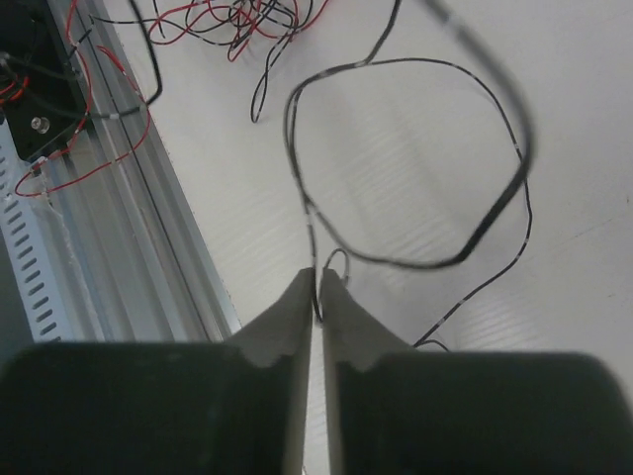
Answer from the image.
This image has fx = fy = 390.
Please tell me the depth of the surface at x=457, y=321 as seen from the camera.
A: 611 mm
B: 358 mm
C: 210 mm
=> C
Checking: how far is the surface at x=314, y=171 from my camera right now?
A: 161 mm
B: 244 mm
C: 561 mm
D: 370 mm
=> B
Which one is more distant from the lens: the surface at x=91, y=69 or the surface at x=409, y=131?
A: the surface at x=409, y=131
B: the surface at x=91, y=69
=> B
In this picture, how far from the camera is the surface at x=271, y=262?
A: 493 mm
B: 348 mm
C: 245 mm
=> C
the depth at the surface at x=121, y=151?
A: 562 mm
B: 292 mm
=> B
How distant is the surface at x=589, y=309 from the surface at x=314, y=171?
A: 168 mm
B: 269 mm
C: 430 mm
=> A
